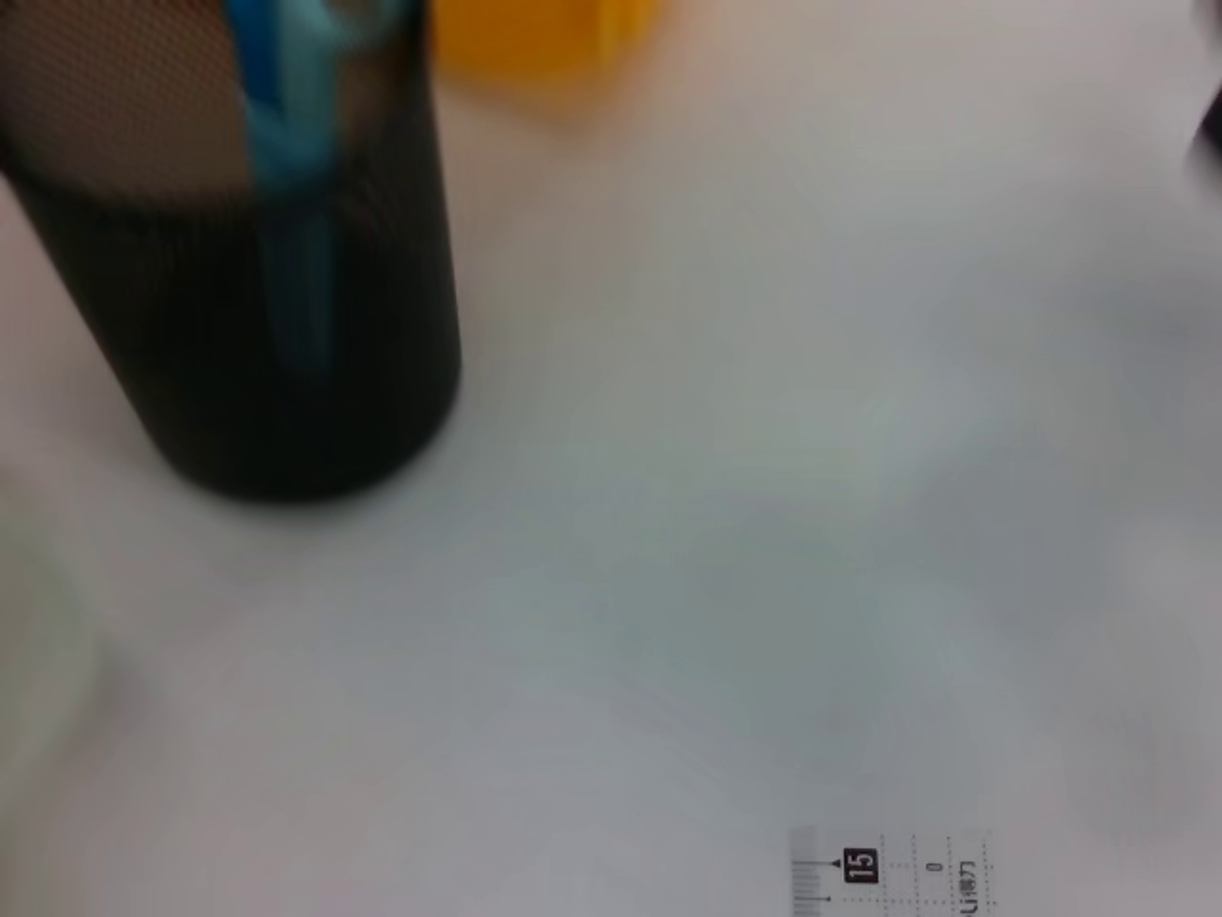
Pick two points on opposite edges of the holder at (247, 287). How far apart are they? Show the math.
Real size ~ 7.6 cm
Edge pixels: (46, 252), (451, 252)
Apparent size = 451 - 46 = 405 px
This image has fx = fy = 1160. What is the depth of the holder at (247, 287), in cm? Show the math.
Depth = focal length * real size / apparent size = 1160 * 7.6 / 405 = 21.8 cm
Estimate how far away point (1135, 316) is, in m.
0.32
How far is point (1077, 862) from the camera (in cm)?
25.0
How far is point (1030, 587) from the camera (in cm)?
28.0
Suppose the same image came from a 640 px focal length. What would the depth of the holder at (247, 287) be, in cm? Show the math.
Depth = focal length * real size / apparent size = 640 * 7.6 / 405 = 12.0 cm
